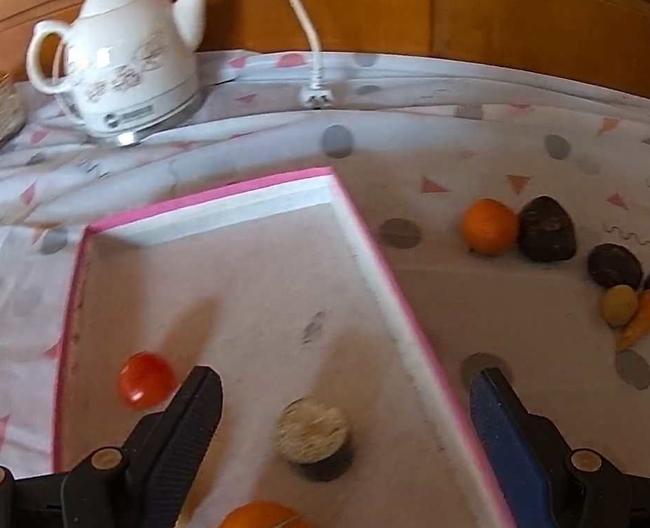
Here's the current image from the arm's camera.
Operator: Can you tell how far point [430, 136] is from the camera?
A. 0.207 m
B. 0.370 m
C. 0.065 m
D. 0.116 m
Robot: B
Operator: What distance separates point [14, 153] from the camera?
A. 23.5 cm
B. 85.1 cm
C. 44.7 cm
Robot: C
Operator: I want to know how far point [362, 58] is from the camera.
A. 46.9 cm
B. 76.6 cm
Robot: A
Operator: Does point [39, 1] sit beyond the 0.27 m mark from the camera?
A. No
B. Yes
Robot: B
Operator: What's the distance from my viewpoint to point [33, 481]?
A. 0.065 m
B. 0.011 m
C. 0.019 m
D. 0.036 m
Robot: A
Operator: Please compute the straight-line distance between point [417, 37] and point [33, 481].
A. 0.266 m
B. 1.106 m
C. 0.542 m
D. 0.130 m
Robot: C
